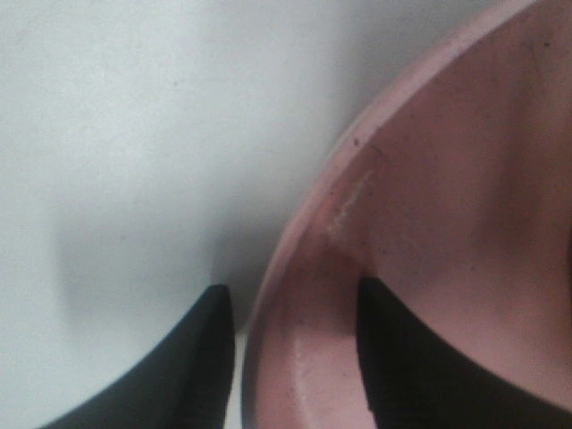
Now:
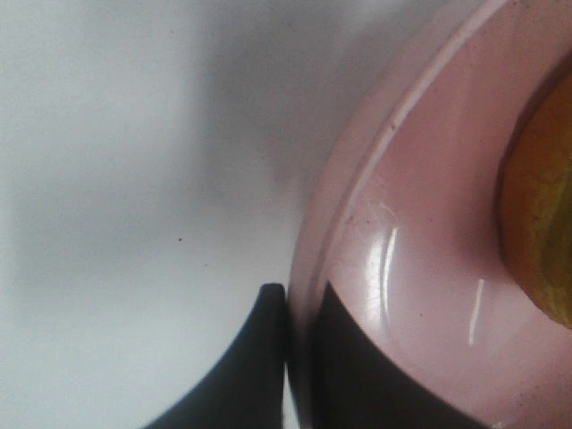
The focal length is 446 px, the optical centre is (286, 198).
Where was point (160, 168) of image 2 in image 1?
[165, 261]
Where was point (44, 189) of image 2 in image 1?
[39, 291]
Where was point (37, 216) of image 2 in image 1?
[37, 320]
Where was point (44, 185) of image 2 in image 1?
[39, 287]
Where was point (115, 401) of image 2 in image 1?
out of view
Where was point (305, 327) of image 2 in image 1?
on the gripper
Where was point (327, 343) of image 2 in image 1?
on the gripper
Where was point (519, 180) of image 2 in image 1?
out of view
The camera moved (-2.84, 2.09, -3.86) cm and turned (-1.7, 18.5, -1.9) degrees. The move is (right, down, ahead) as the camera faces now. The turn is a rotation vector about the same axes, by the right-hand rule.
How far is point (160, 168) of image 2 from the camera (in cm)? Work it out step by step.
Same point in image 1: (165, 261)
Lens distortion: small
Corrected for the turn = (165, 261) rotated by (1.7, -18.5, 1.9) degrees = (-13, 249)
Parallax in x = -13 - 160 = -173 px
Pixels from centre = -13 - 286 = -299 px
Depth = (focal length · move right - pixels from centre · move ahead) / parallax = (446 · (-2.84) - (-299) · (-3.86)) / (-173) = (-1266.64 - 1154.14) / (-173) = -2420.78 / (-173) = 14.0 cm
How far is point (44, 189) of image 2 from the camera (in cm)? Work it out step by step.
Same point in image 1: (39, 291)
Lens distortion: small
Corrected for the turn = (39, 291) rotated by (1.7, -18.5, 1.9) degrees = (-202, 289)
Parallax in x = -202 - 44 = -246 px
Pixels from centre = -202 - 286 = -488 px
Depth = (focal length · move right - pixels from centre · move ahead) / parallax = (446 · (-2.84) - (-488) · (-3.86)) / (-246) = (-1266.64 - 1883.68) / (-246) = -3150.32 / (-246) = 12.8 cm
